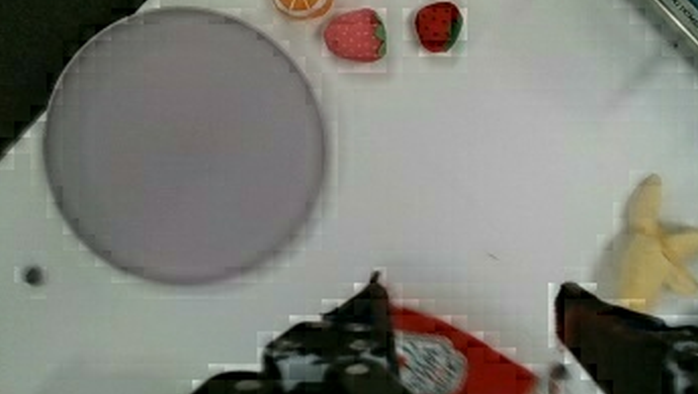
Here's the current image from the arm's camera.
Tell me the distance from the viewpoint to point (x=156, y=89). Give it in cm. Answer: 52 centimeters
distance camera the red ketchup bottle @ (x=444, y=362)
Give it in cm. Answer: 54 centimeters
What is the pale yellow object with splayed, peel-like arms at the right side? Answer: It looks like a toy peeled banana.
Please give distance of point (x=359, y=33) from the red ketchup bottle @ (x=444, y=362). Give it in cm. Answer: 29 centimeters
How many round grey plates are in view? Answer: Just one.
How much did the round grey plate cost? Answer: Can't tell from the photo.
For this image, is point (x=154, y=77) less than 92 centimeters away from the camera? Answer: Yes
